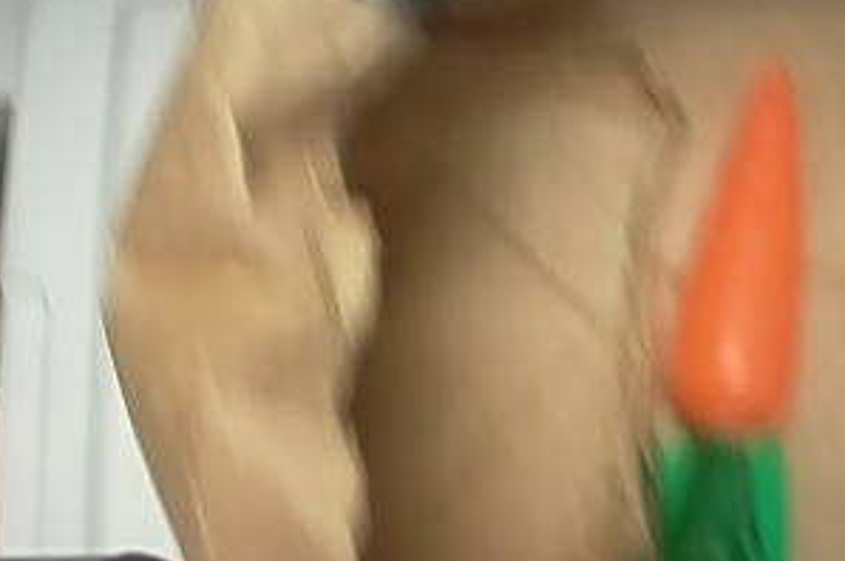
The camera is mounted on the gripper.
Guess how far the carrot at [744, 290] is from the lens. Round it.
roughly 9 in
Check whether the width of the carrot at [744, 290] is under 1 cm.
no
